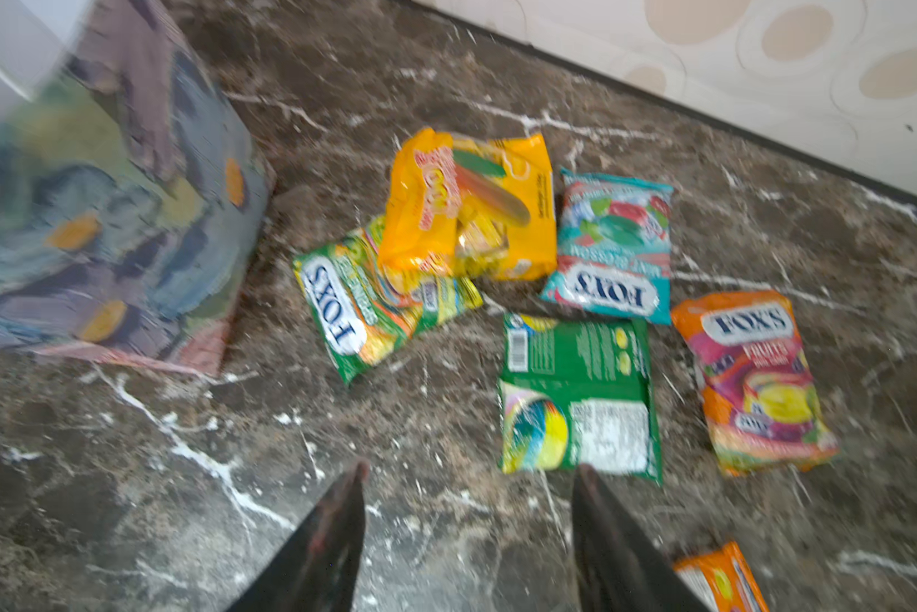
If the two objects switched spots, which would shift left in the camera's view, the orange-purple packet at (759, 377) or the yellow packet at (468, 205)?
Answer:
the orange-purple packet
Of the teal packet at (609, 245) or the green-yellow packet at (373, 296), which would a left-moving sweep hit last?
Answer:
the green-yellow packet
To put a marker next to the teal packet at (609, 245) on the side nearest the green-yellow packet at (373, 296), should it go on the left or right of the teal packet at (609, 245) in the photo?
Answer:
left
